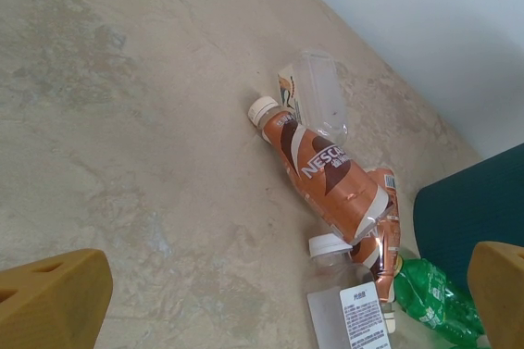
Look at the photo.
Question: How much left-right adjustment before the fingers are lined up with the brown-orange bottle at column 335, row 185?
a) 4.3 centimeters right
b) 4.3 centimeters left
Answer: a

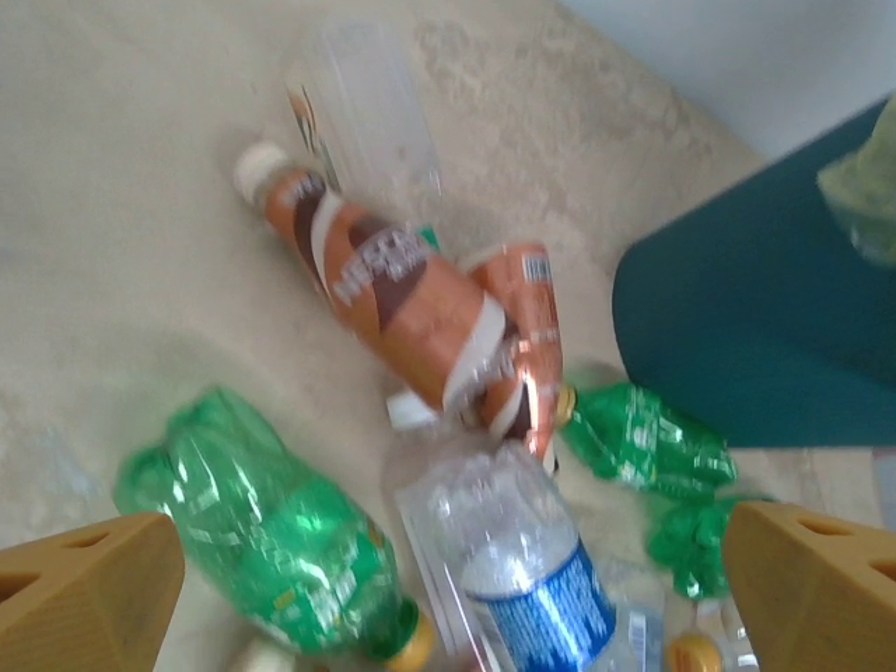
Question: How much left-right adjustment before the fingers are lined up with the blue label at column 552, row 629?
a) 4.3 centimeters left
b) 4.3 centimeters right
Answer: b

